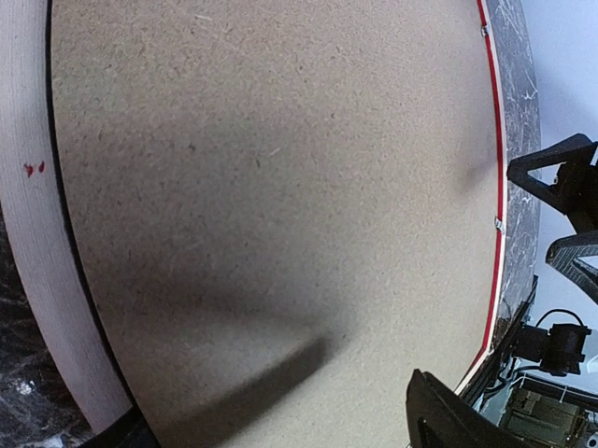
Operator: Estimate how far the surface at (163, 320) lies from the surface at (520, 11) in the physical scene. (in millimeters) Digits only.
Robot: 712
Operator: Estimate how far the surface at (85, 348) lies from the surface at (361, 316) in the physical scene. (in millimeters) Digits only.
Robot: 104
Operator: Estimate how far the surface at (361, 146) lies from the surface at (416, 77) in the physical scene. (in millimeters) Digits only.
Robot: 62
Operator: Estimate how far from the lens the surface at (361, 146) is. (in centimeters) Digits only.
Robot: 11.8
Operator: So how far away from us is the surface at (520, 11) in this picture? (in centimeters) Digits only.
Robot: 40.0
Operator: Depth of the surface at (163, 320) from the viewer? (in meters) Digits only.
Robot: 0.076
